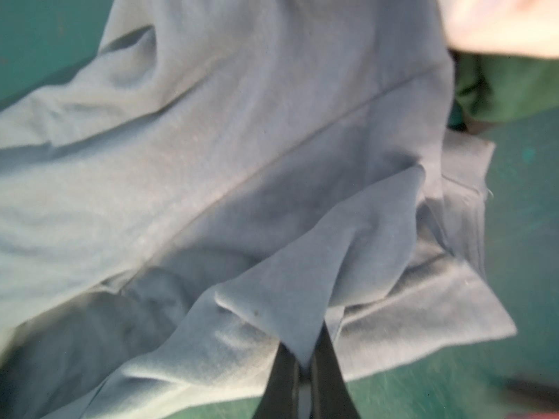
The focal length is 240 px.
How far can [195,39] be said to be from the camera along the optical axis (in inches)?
4.40

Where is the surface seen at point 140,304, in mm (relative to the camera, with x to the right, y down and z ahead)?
(-95, 61, 172)

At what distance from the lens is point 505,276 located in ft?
0.488

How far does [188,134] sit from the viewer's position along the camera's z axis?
13.1 cm

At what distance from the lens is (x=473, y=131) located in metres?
0.124

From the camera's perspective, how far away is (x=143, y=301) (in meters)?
0.171

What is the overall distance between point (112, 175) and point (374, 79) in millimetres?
149

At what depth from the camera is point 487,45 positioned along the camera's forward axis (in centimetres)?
7.4

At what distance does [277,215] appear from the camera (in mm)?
145

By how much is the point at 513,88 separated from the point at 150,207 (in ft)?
0.609

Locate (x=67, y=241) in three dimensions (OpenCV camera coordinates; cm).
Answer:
(-12.8, 1.8, 15.2)

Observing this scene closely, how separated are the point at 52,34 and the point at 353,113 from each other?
0.554ft

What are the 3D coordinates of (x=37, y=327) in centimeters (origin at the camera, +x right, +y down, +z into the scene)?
(-17.6, 8.0, 18.8)

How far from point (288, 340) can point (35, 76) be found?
191 millimetres

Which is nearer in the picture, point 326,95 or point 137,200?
point 326,95

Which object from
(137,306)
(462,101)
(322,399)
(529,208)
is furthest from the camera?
(137,306)

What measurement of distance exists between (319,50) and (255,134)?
0.051 meters

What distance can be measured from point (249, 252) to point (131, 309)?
9.5 centimetres

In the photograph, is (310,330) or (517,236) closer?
(310,330)

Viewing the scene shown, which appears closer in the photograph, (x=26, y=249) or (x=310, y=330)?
(x=310, y=330)

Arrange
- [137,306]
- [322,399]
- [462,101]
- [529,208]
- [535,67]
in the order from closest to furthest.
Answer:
[322,399] → [535,67] → [462,101] → [529,208] → [137,306]

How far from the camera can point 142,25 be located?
4.83 inches

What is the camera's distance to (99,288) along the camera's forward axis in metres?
0.170
